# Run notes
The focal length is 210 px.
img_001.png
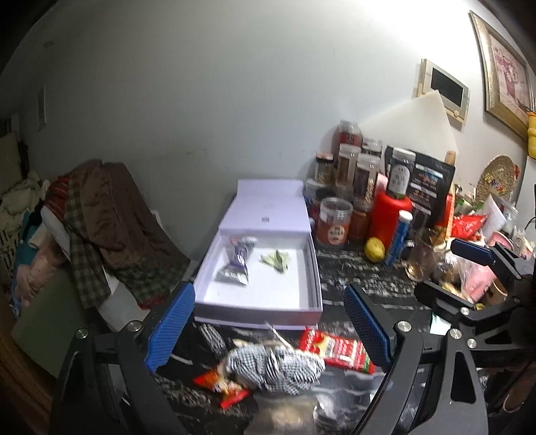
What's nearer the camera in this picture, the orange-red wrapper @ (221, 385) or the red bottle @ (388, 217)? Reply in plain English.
The orange-red wrapper sits closer.
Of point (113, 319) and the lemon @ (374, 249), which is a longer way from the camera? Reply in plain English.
That's point (113, 319).
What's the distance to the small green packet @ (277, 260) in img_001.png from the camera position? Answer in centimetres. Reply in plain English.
It's 46.5 cm away.
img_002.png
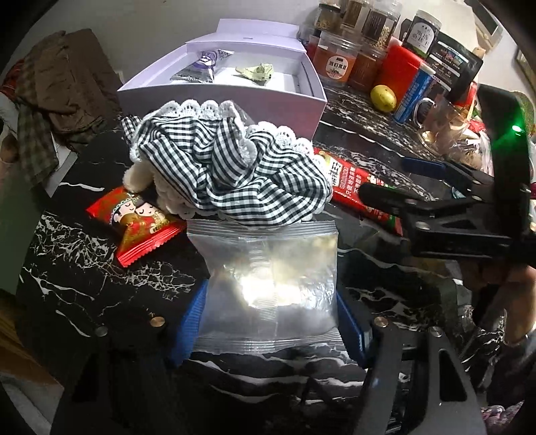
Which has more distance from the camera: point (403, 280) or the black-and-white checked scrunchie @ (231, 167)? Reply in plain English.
That's point (403, 280).
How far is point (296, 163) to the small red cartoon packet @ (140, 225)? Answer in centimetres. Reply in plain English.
About 9.9 cm apart.
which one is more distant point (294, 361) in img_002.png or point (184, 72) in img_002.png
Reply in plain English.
Point (184, 72) in img_002.png is more distant.
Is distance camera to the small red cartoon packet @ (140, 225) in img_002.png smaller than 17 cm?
yes
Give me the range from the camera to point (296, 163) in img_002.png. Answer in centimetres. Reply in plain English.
Depth: 10.6 cm.
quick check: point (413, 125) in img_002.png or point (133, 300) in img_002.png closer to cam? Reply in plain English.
Should be point (133, 300) in img_002.png.
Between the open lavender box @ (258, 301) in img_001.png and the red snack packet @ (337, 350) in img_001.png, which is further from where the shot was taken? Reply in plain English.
The open lavender box.
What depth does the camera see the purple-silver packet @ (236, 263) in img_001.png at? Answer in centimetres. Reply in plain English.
About 41.5 cm.
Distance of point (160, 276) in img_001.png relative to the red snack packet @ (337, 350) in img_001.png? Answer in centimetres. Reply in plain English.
Around 74.4 cm.
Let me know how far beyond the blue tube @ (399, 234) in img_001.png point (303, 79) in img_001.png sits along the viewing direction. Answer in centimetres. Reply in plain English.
Depth difference is 10.8 cm.
